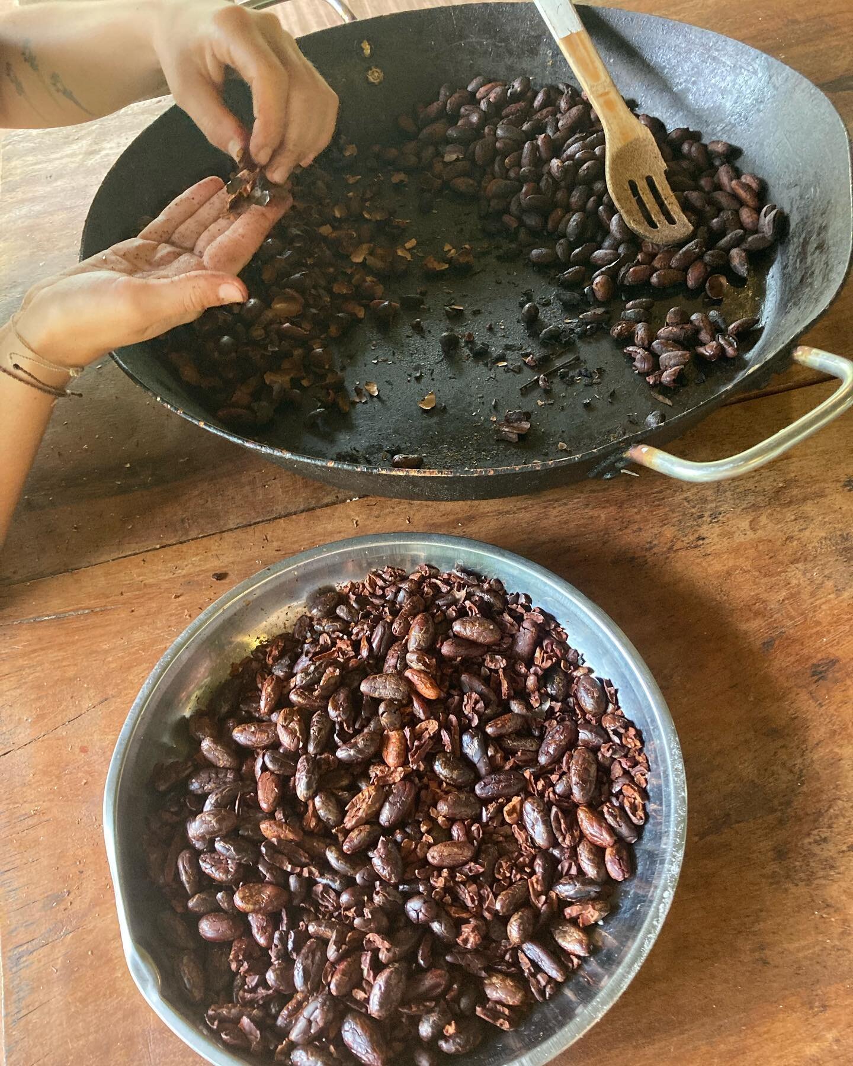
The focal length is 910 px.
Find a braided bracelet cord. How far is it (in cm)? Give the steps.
Location: (37, 356)
Endpoints: (6, 327), (78, 376)
Size in the image = √((78 − 6)² + (376 − 327)²) = 87 px
Real size ≈ 4.7 cm
Depth = focal length × real size ÷ size in the image = 910 × 4.7 ÷ 87 = 49.2 cm
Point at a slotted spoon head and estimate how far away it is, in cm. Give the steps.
Location: (642, 185)
Endpoints: (618, 124), (669, 243)
Size in the image = √((669 − 618)² + (243 − 124)²) = 129 px
Real size ≈ 8.0 cm
Depth = focal length × real size ÷ size in the image = 910 × 8.0 ÷ 129 = 56.4 cm
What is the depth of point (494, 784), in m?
0.41
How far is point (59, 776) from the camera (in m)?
0.47
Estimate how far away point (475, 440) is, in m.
0.51
